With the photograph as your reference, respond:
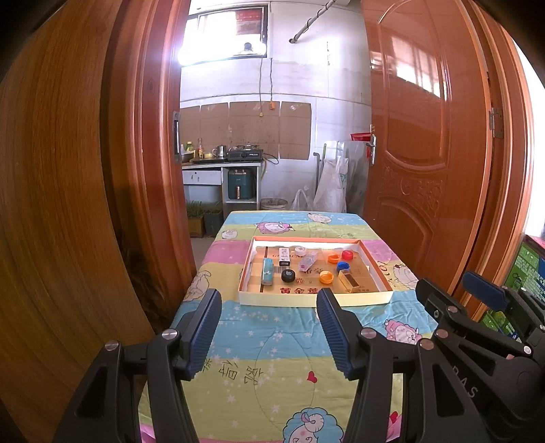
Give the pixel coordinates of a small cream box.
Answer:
(350, 281)

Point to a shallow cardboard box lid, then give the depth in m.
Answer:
[307, 301], 0.360 m

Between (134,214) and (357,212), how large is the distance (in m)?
1.740

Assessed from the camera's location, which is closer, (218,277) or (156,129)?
(156,129)

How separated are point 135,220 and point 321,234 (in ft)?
1.743

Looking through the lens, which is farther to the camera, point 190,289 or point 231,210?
point 231,210

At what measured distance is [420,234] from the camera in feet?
2.322

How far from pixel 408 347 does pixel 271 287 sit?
361 millimetres

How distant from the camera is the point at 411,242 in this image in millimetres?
777

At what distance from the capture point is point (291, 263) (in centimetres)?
50.0

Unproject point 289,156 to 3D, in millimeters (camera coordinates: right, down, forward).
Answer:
(203, -899, 2182)

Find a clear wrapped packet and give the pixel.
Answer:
(308,261)

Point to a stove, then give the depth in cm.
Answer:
[245, 155], 170.1 cm

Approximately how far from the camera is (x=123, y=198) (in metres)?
0.256

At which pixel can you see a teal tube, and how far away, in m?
[266,271], 0.447 m

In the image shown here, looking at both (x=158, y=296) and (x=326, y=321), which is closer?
(x=326, y=321)

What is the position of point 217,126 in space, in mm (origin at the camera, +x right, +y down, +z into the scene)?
(-598, -1246, 2048)

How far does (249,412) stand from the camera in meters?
0.191

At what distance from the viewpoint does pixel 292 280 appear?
0.434m

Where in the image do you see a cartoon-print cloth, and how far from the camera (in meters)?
(273, 358), 0.273 meters

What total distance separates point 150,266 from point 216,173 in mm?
1613

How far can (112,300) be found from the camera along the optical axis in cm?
19.8

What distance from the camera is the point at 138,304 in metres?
0.253
